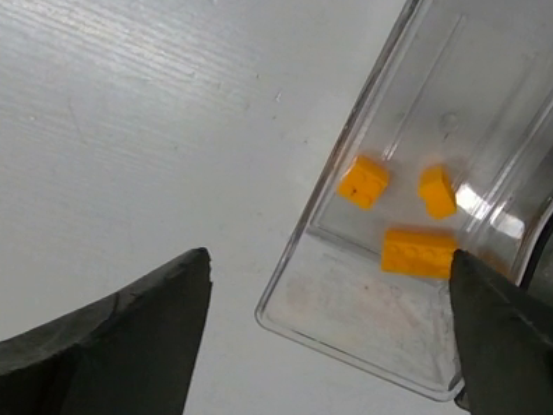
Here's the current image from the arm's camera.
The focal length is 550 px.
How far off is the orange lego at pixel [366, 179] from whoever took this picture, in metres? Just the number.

0.224

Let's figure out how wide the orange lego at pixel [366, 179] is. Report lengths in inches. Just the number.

0.6

